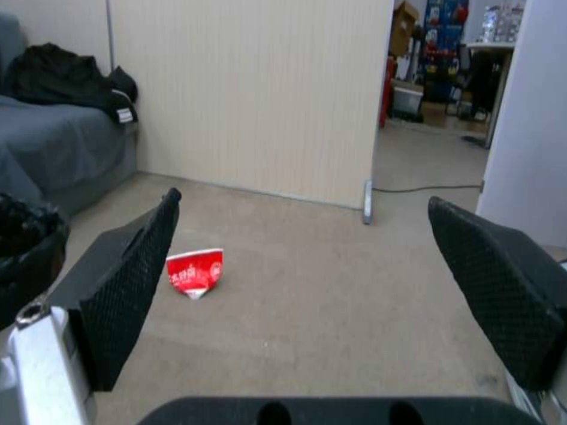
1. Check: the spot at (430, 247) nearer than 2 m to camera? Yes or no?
yes
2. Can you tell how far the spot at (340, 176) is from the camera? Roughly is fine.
~1.35 m
